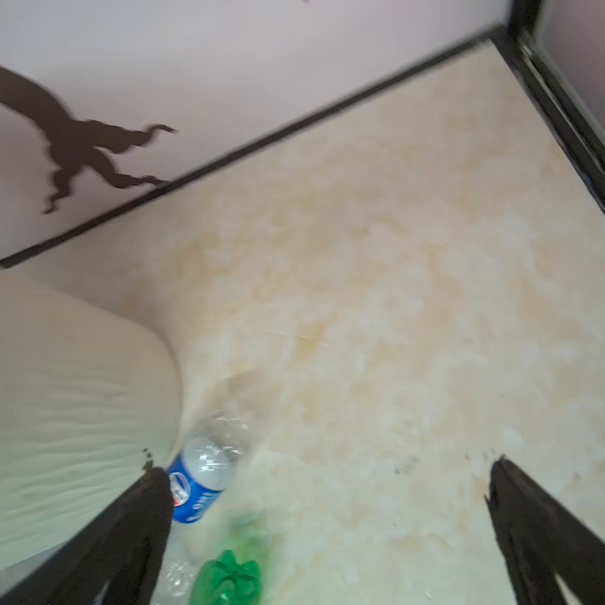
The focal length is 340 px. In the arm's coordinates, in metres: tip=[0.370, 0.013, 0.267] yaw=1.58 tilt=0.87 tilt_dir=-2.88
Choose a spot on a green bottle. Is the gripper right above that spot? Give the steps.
Green bottle: at (227, 583)
Where the gripper would land: (401, 441)
Gap right in the image ~ -0.151 m
Gap up in the image ~ -0.104 m
Image right, in the arm's axes = (cos(yaw), sin(yaw)) = (cos(1.58), sin(1.58)) = (-0.009, 1.000)
Image up, in the arm's axes = (-sin(yaw), cos(yaw)) = (-1.000, -0.009)
Move = gap right * image right + gap up * image up = -0.151 * (-0.009, 1.000) + (-0.104) * (-1.000, -0.009) = (0.105, -0.150) m
New position = tip + move = (0.370, 0.013) + (0.105, -0.150) = (0.475, -0.137) m
Length of the move = sqrt(0.105**2 + (-0.150)**2) = 0.183 m
Lined up (within 0.02 m)? 0.183 >= 0.02, so no
